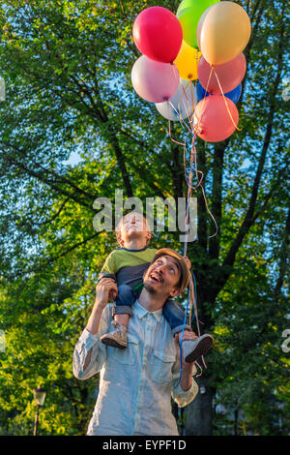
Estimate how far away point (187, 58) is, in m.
4.340
